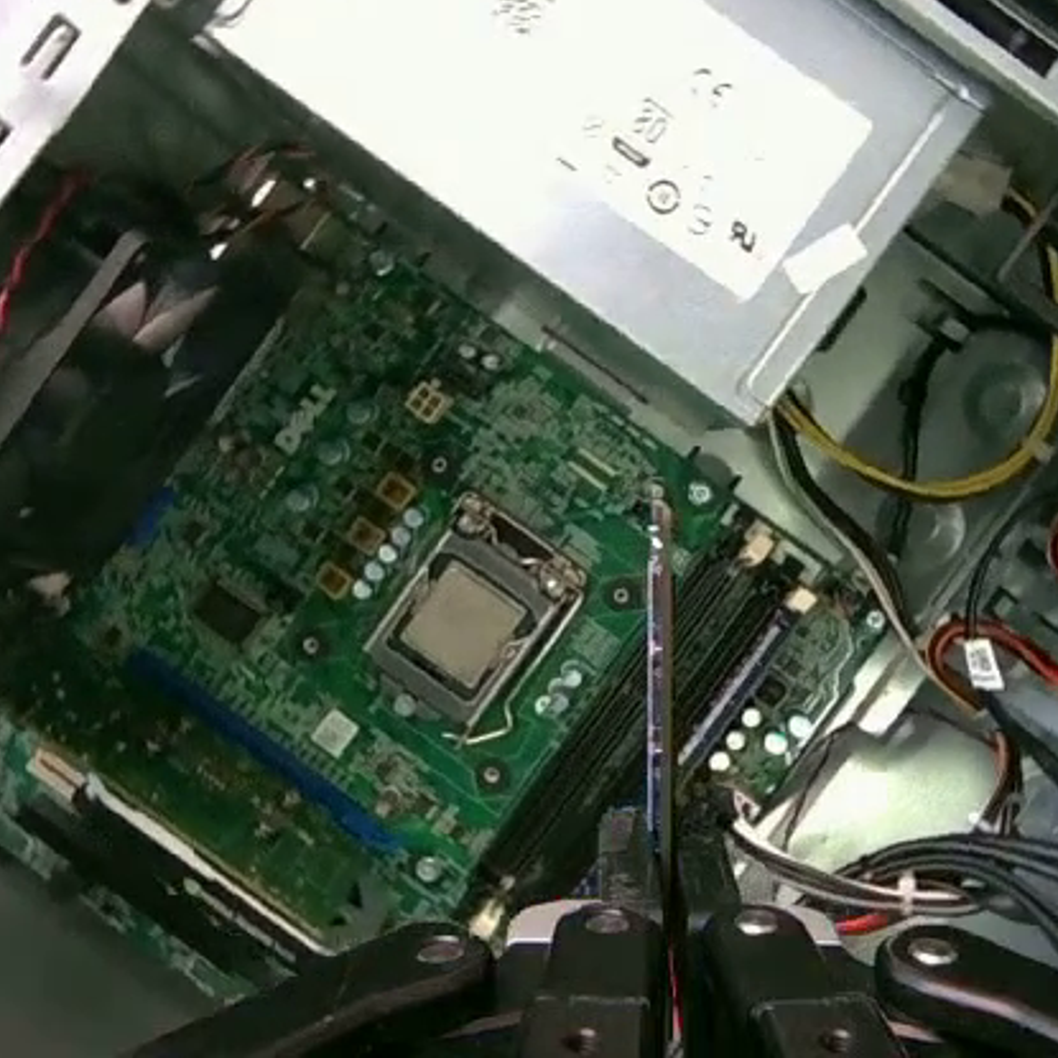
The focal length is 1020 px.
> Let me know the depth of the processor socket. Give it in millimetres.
334
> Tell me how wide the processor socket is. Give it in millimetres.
47
